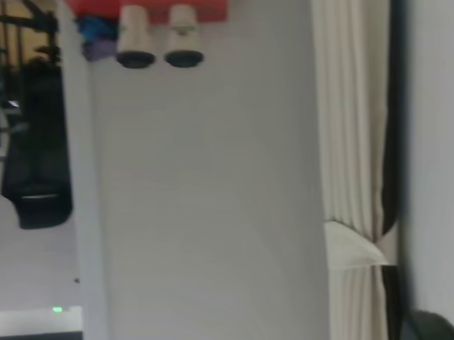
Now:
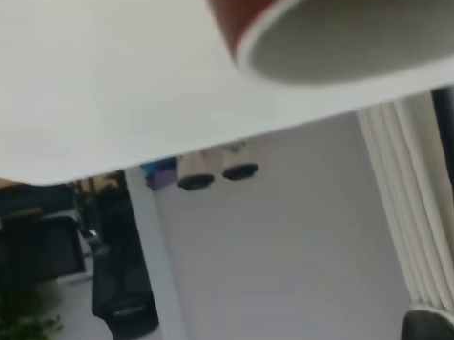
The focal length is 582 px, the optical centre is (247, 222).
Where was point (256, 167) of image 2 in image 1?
[201, 57]
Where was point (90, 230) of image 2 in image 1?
[11, 102]
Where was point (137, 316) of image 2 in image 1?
[49, 203]
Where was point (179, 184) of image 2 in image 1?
[118, 58]
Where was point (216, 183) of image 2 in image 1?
[156, 66]
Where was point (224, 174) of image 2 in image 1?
[167, 58]
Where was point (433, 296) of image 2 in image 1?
[346, 217]
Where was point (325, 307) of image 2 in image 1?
[245, 211]
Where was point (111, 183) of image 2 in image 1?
[41, 56]
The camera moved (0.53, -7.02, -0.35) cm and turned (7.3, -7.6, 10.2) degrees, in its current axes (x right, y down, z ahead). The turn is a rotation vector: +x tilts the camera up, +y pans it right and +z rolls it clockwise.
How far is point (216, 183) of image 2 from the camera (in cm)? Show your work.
In image 1: (156, 66)
Lens distortion: small
Corrected for the turn = (156, 66) rotated by (-7.3, 7.6, -10.2) degrees = (216, 156)
Disparity in y = 156 - 183 = -27 px
Pixels from centre = 156 - 222 = -66 px
Depth = (focal length × move down - pixels from centre × move ahead) / disparity = (582 × (-7.02) - (-66) × (-0.35)) / (-27) = (-4085.64 - 23.1) / (-27) = -4108.74 / (-27) = 152.2 cm
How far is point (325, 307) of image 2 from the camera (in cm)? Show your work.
In image 1: (245, 211)
Lens distortion: small
Corrected for the turn = (245, 211) rotated by (-7.3, 7.6, -10.2) degrees = (327, 279)
Disparity in y = 279 - 307 = -28 px
Pixels from centre = 279 - 222 = 57 px
Depth = (focal length × move down - pixels from centre × move ahead) / disparity = (582 × (-7.02) - 57 × (-0.35)) / (-28) = (-4085.64 - (-19.95)) / (-28) = -4065.69 / (-28) = 145.2 cm
